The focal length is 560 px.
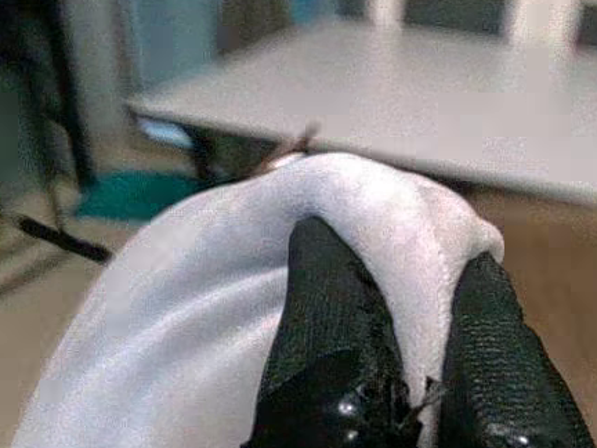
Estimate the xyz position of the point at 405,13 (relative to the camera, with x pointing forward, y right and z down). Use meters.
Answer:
(1.109, 0.220, -0.432)

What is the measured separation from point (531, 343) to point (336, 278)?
0.080 ft

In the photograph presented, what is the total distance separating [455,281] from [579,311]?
383 millimetres

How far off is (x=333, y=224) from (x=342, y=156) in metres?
0.016

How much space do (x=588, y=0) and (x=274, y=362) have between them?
3.707 ft

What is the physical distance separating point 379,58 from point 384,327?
34.21 inches

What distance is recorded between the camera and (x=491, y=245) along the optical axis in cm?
8.4

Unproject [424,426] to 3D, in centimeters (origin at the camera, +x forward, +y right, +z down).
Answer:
(6.2, 1.4, 2.2)

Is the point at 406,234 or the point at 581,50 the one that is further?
the point at 581,50

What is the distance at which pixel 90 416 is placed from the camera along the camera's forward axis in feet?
0.366

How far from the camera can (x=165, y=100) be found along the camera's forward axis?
71.4 centimetres

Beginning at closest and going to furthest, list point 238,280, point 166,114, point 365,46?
point 238,280 → point 166,114 → point 365,46

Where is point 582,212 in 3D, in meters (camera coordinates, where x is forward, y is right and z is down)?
(0.456, 0.243, -0.010)

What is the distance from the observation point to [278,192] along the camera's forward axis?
9.9cm

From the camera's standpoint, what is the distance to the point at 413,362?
6.4cm

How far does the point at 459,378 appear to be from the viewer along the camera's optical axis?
60 mm

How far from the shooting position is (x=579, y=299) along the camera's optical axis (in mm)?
400

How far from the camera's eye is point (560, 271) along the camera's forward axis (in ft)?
1.338

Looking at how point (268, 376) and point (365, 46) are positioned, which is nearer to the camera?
point (268, 376)

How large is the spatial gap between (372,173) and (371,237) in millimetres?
14

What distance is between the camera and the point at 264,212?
0.334ft

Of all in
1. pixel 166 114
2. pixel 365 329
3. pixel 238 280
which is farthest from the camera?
pixel 166 114
